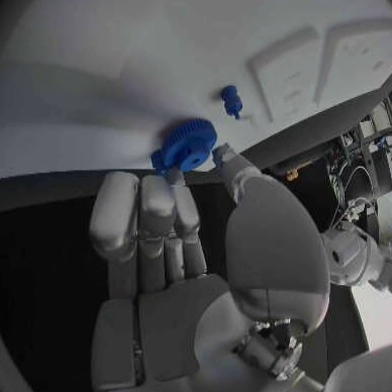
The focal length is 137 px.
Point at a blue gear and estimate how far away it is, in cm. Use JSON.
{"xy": [184, 143], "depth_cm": 12.3}
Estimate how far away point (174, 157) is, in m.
0.132
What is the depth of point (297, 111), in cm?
14.2
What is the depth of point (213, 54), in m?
0.062
